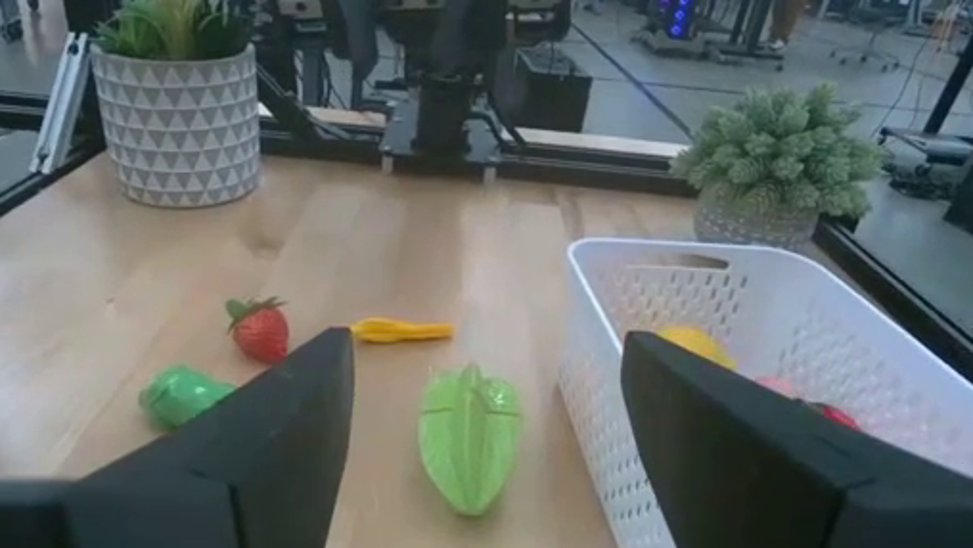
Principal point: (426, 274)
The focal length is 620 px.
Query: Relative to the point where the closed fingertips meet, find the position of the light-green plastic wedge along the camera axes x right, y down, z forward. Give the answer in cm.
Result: (1.2, 5.5, 18.1)
